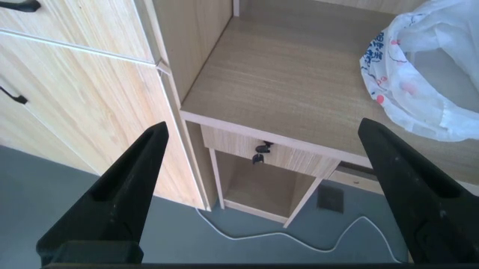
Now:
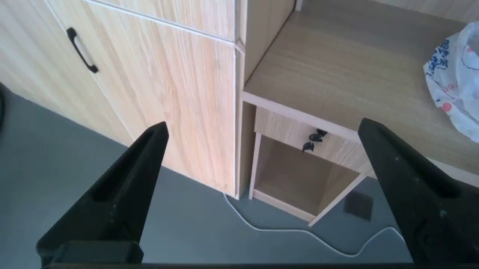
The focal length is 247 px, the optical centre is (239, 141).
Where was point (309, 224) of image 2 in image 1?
[284, 225]
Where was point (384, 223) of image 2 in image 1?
[356, 212]
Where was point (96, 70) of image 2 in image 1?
[25, 101]
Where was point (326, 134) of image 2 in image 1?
[272, 144]
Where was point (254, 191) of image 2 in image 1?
[224, 201]
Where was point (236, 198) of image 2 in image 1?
[208, 210]
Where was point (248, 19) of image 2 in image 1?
[165, 38]
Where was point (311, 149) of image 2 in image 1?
[261, 159]
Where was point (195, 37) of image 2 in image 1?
[114, 61]
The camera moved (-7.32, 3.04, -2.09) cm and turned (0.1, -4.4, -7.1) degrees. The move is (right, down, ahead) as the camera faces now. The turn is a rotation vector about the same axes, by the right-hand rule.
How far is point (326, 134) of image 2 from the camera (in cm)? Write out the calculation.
Same point in image 1: (272, 144)
Lens distortion: small
With the camera's turn undone = (272, 144) rotated by (-0.1, 4.4, 7.1) degrees = (291, 150)
Disparity in x = 291 − 326 = -35 px
Pixels from centre = 291 − 239 = 52 px
Depth = (focal length × move right − pixels from centre × move ahead) / disparity = (247 × (-7.32) − 52 × (-2.09)) / (-35) = (-1808.04 − (-108.68)) / (-35) = -1699.36 / (-35) = 48.6 cm
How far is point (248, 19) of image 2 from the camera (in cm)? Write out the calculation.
Same point in image 1: (165, 38)
Lens distortion: small
With the camera's turn undone = (165, 38) rotated by (-0.1, 4.4, 7.1) degrees = (198, 33)
Disparity in x = 198 − 248 = -50 px
Pixels from centre = 198 − 239 = -41 px
Depth = (focal length × move right − pixels from centre × move ahead) / disparity = (247 × (-7.32) − (-41) × (-2.09)) / (-50) = (-1808.04 − 85.69) / (-50) = -1893.73 / (-50) = 37.9 cm
